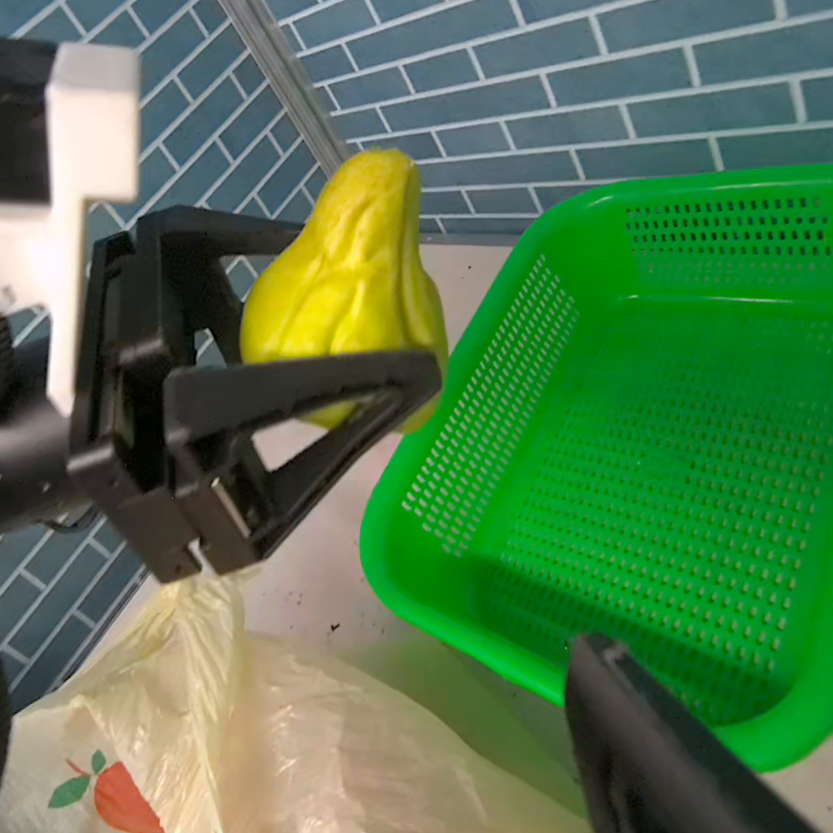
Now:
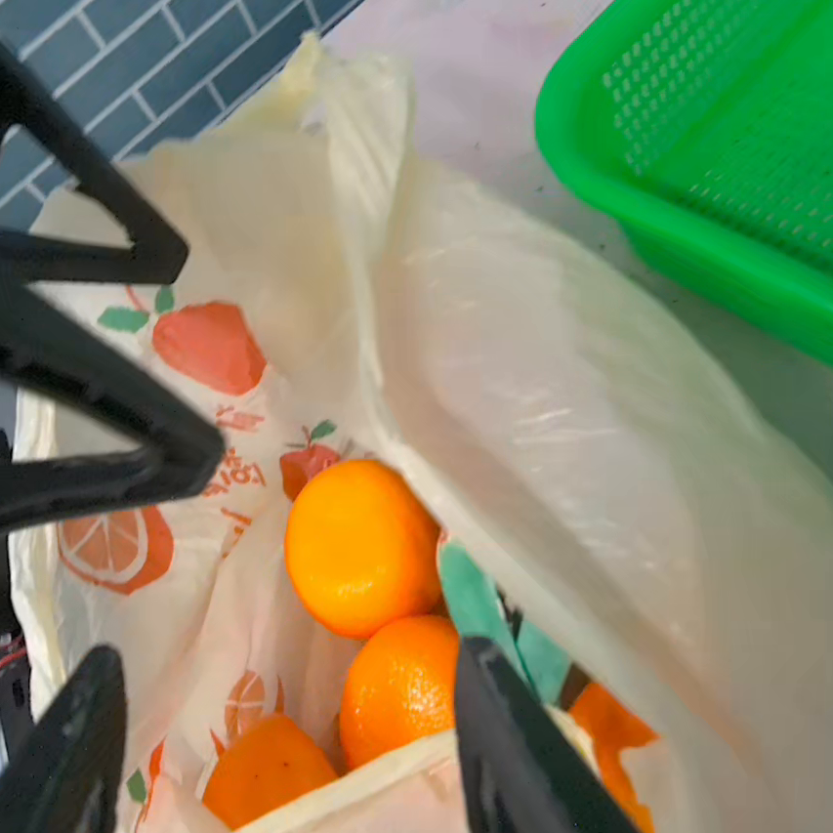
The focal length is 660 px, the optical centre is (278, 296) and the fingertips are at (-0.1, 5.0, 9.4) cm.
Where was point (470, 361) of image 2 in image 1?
[290, 811]
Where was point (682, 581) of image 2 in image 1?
out of view
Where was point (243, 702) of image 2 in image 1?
out of view
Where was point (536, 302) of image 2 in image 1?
[329, 752]
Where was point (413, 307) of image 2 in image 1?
[253, 768]
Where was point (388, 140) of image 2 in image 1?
[221, 647]
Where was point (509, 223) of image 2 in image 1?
[315, 684]
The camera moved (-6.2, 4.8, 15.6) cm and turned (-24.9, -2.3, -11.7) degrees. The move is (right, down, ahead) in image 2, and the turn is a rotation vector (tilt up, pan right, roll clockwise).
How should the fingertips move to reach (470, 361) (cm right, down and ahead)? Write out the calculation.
Same point in image 1: (290, 811)
Lens distortion: small
Without the rotation = (290, 811) rotated by (24.9, 2.3, 11.7) degrees = (253, 447)
Disparity in x = 253 − 470 = -217 px
Pixels from centre = 253 − 278 = -25 px
Depth = (focal length × move right − pixels from centre × move ahead) / disparity = (660 × (-6.2) − (-25) × 15.6) / (-217) = (-4092 − (-390)) / (-217) = -3702 / (-217) = 17.1 cm
Right of the camera = (x − centre x) × depth / focal length = (470 − 278) × 17.1 / 660 = 5.0 cm
Down from the camera = (y − centre y) × depth / focal length = (361 − 296) × 17.1 / 660 = 1.7 cm
Offset = (right, down, depth) − fingertips = (5.0, 1.7, 17.1) − (-0.1, 5.0, 9.4) = (5.1, -3.3, 7.7) cm
Between the fingers? no
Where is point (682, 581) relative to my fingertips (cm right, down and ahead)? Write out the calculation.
Same point in image 1: out of view, so can't triangulate
Estimated depth ≈ 14.3 cm
Right of the camera ≈ 8.7 cm
Down from the camera ≈ 5.7 cm
Offset = (right, down, depth) − fingertips = (8.7, 5.7, 14.3) − (-0.1, 5.0, 9.4) = (8.8, 0.7, 4.9) cm
Between the fingers? no
